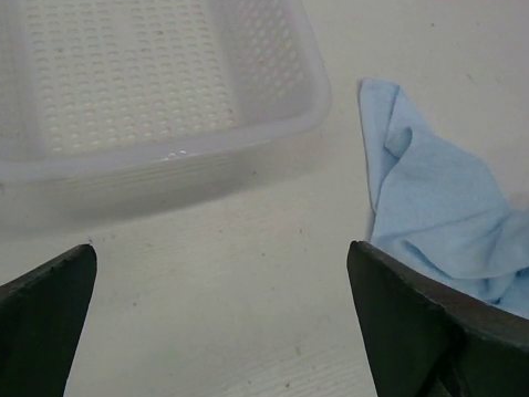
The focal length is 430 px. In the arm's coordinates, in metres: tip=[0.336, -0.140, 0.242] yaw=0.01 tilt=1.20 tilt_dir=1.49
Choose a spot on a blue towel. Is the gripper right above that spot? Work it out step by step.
Blue towel: at (446, 222)
Going straight down, the gripper lands at: (167, 297)
Error right in the image ≈ 0.287 m
Error up in the image ≈ 0.082 m
Image right, in the arm's axes = (cos(yaw), sin(yaw)) = (cos(0.01), sin(0.01)) = (1.000, 0.010)
Image up, in the arm's axes = (-sin(yaw), cos(yaw)) = (-0.010, 1.000)
Move = error right × image right + error up × image up = 0.287 × (1.000, 0.010) + 0.082 × (-0.010, 1.000) = (0.286, 0.085) m
Goal = tip + move = (0.336, -0.140) + (0.286, 0.085) = (0.622, -0.055) m
Distance to move = √(0.286² + 0.085²) = 0.298 m
Lined up (within 0.02 m)? 0.298 ≥ 0.02, so no
